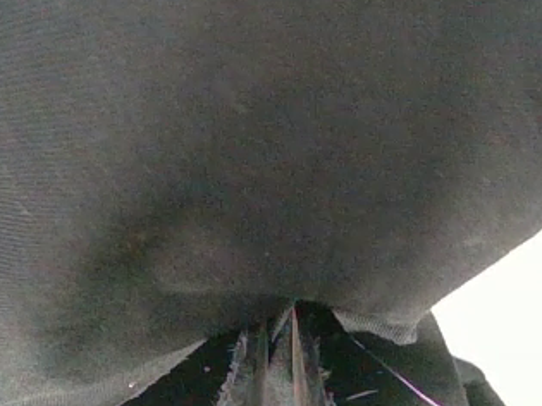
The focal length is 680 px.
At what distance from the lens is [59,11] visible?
0.098 m

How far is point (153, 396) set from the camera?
0.082 meters

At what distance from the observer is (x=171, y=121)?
0.106m

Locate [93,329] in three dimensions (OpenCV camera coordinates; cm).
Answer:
(-3.2, 2.3, 12.2)

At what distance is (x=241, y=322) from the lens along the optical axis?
113 mm

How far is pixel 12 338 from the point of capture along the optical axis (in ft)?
0.404

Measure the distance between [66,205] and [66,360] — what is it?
35mm

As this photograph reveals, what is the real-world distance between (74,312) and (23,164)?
29 mm

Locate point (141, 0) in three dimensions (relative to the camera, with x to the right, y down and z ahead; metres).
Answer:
(-0.019, -0.030, 0.099)

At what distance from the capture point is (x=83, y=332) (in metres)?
0.123

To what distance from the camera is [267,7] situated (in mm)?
101

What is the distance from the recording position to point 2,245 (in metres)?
0.112

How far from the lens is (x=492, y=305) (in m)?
0.182

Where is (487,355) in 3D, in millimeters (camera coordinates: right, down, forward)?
(67, 47, 207)
